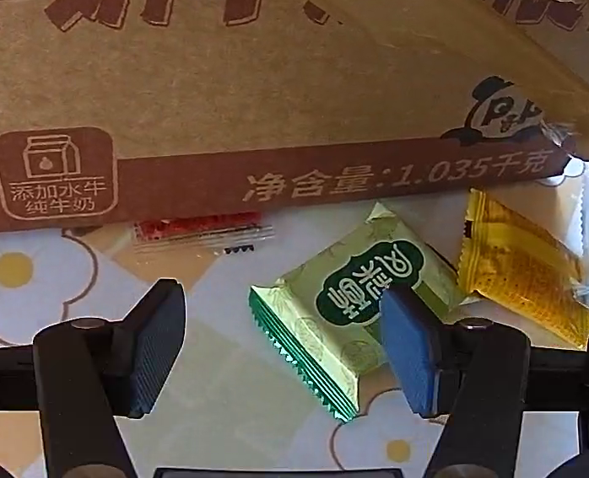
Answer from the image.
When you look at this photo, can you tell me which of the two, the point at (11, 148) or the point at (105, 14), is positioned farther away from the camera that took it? the point at (11, 148)
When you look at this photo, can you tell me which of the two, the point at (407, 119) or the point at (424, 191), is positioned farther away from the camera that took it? the point at (424, 191)
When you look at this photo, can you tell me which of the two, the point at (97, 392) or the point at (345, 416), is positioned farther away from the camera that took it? the point at (345, 416)
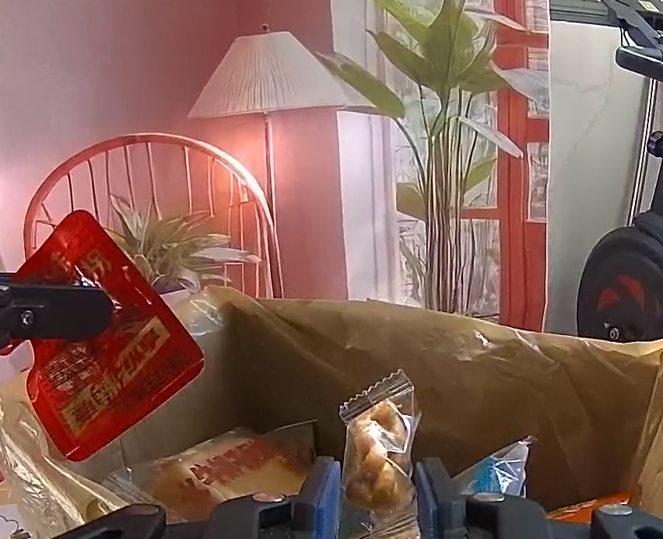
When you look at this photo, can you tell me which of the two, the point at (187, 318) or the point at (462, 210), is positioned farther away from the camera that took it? the point at (462, 210)
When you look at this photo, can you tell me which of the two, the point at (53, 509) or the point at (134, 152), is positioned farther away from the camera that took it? the point at (134, 152)
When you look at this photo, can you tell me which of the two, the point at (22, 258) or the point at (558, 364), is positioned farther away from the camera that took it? the point at (22, 258)
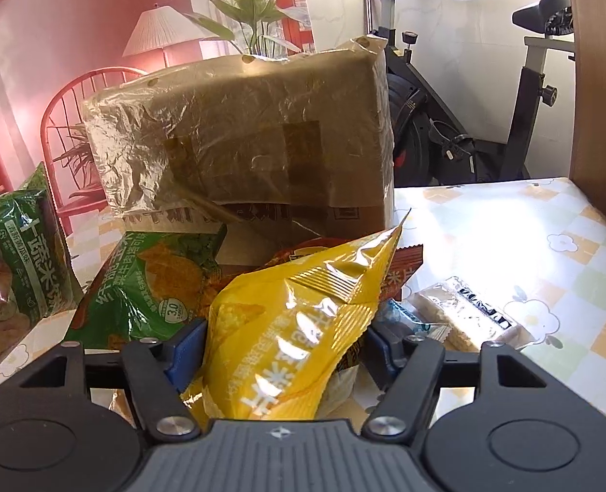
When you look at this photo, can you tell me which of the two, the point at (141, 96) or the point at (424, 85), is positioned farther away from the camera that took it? the point at (424, 85)
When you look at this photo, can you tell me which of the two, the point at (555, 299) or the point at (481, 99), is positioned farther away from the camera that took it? the point at (481, 99)
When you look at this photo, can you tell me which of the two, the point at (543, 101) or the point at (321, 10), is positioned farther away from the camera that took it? the point at (321, 10)
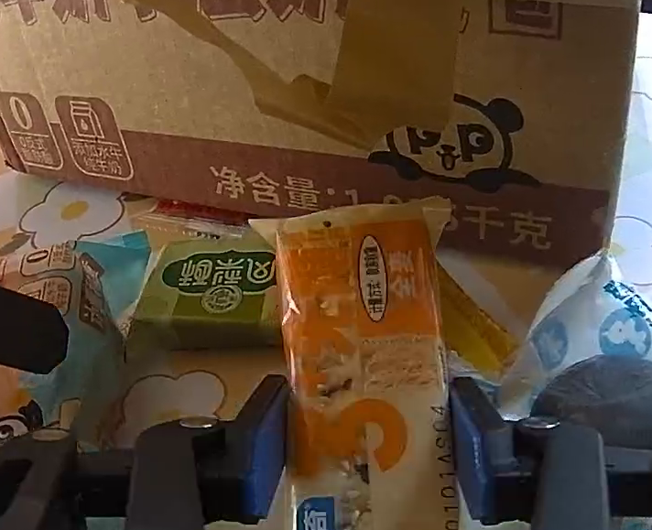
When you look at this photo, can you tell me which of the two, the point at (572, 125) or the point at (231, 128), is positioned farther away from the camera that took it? the point at (231, 128)
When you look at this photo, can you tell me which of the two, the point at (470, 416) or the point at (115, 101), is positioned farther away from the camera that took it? the point at (115, 101)
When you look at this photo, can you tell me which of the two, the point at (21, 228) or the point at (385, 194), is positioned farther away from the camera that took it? the point at (21, 228)
